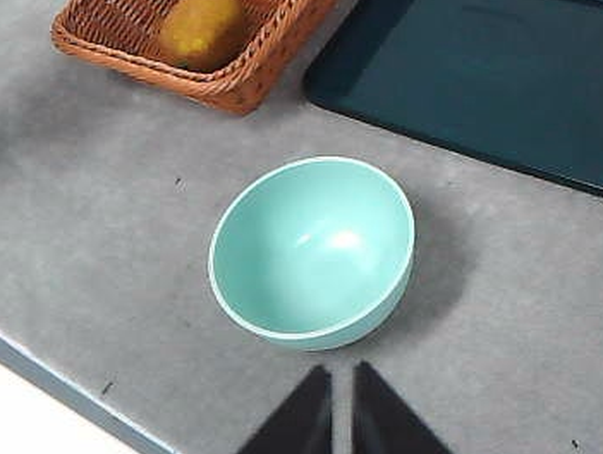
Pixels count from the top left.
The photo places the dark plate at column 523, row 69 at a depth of 53 cm.
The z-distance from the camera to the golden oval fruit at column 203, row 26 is 58 cm.
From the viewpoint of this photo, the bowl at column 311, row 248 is 49 cm away.
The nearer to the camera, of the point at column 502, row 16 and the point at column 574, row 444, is the point at column 574, row 444.
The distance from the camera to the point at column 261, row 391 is 46 cm.
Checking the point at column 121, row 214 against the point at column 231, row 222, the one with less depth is the point at column 231, row 222.
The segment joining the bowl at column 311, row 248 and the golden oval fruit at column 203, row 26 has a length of 20 cm.
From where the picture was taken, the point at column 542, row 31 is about 54 cm away.
